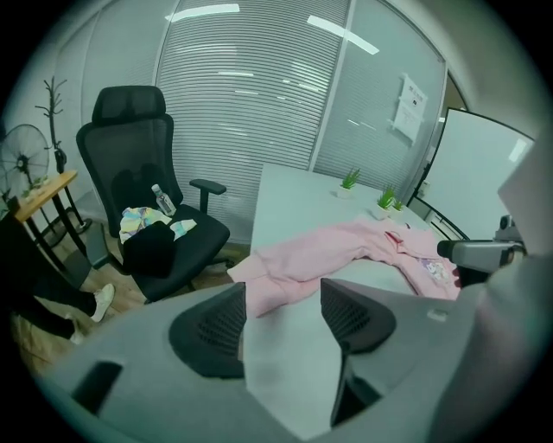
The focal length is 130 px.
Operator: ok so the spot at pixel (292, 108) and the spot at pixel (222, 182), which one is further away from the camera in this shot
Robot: The spot at pixel (222, 182).
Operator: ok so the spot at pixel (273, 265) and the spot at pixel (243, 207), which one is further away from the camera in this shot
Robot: The spot at pixel (243, 207).
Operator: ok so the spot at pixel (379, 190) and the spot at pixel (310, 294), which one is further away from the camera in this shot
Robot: The spot at pixel (379, 190).
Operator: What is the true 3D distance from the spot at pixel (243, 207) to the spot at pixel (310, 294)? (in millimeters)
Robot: 880 millimetres.
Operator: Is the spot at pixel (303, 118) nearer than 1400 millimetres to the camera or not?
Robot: Yes.
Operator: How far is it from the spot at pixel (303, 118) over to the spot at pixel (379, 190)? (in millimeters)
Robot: 756 millimetres.
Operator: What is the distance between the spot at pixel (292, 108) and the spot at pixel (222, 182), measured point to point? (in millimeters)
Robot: 640 millimetres.
